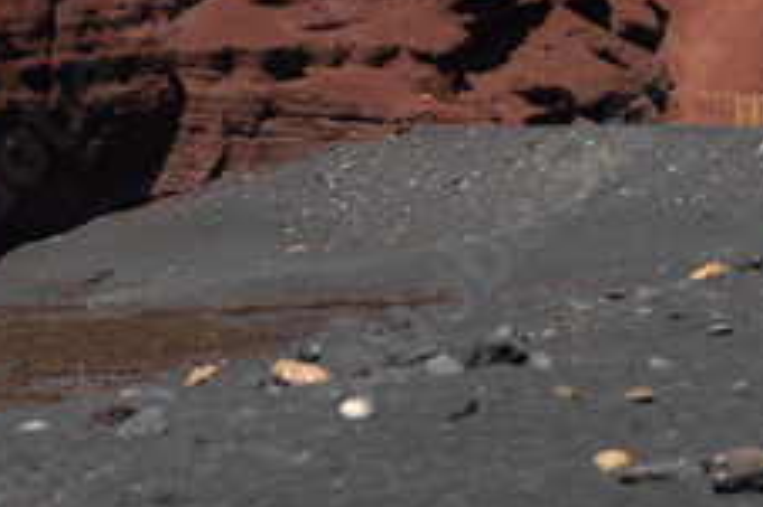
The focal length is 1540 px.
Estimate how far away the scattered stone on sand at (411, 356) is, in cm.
1089.8
